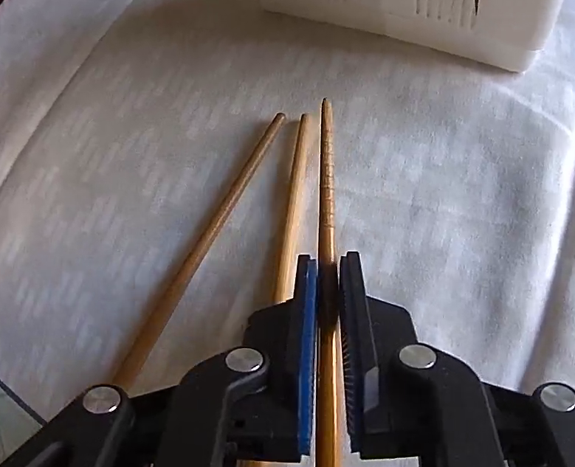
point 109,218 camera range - 171 mm
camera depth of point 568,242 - 130 mm
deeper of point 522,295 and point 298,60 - point 298,60
